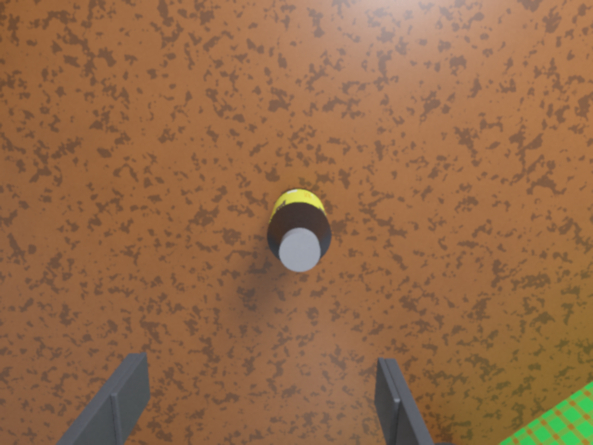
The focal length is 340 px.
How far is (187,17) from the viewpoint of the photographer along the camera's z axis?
0.337 metres

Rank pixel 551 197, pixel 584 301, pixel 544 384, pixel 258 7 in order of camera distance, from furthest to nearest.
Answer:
1. pixel 544 384
2. pixel 584 301
3. pixel 551 197
4. pixel 258 7

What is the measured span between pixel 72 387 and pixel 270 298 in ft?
0.927

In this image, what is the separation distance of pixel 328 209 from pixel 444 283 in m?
0.165

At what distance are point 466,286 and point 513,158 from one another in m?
0.154

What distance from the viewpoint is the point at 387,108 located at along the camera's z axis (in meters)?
0.358

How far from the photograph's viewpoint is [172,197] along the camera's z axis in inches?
14.98

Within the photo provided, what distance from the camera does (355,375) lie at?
0.437m

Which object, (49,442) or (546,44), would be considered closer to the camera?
(546,44)

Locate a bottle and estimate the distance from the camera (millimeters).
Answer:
(298, 229), 258 millimeters

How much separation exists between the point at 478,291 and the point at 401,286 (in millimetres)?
92

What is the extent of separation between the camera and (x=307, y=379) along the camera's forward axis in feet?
1.439

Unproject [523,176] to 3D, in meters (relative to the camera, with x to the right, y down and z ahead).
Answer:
(0.247, -0.050, 0.376)

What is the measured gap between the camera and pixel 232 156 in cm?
37.0

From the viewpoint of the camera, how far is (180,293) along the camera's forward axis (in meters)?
0.409

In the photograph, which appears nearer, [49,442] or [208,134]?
[208,134]

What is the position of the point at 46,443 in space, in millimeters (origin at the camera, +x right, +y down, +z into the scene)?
(-335, 296, 462)

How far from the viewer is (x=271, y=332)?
0.422m
